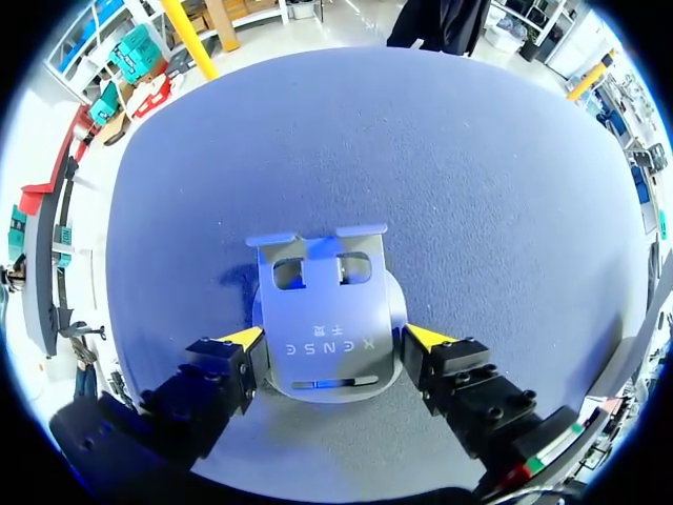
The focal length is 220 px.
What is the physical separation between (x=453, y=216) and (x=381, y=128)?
7.2 centimetres

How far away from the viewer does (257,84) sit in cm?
13.6

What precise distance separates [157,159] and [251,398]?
0.18m

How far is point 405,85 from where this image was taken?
5.31 inches

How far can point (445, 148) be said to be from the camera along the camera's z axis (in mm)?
126

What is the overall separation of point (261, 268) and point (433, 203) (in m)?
0.10

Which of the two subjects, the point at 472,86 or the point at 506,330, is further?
the point at 472,86

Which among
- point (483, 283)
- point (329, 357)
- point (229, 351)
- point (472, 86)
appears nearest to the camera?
point (229, 351)

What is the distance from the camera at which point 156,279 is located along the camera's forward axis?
4.48 inches

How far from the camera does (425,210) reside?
0.394 ft

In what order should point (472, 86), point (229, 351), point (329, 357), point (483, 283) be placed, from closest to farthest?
point (229, 351) → point (329, 357) → point (483, 283) → point (472, 86)

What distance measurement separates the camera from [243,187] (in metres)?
0.12

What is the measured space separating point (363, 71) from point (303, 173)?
108 mm

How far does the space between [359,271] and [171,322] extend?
12.6cm

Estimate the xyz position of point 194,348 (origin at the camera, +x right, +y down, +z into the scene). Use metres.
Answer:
(-0.054, 0.038, 0.064)

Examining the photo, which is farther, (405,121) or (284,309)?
(405,121)

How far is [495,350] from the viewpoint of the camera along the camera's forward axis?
0.11 metres

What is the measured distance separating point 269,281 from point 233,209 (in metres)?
0.05

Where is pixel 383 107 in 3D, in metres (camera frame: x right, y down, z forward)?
(0.031, -0.097, 0.131)

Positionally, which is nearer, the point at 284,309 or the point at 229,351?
the point at 229,351

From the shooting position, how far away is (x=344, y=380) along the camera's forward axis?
0.309ft

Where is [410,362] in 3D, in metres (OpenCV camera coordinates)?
(0.031, 0.050, 0.084)

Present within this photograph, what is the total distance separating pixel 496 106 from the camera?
0.14m
